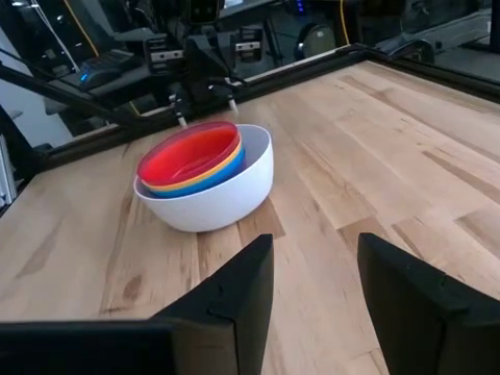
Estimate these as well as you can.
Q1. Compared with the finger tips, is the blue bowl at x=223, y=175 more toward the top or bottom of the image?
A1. The blue bowl at x=223, y=175 is closer to the top edge than the finger tips.

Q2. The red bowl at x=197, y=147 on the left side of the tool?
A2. Yes.

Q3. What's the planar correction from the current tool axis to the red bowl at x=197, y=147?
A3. The alignment correction needed for the red bowl at x=197, y=147 in the gripper's frame is 123 mm to the left and 45 mm down.

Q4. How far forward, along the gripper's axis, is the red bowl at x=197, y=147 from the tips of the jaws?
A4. Still 324 mm.

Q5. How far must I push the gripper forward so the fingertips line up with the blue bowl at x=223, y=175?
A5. The blue bowl at x=223, y=175: 232 mm.

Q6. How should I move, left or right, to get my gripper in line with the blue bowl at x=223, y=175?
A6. The blue bowl at x=223, y=175? left.

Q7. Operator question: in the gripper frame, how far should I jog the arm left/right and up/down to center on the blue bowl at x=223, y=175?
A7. It's 74 mm to the left and 52 mm down in the gripper's frame.

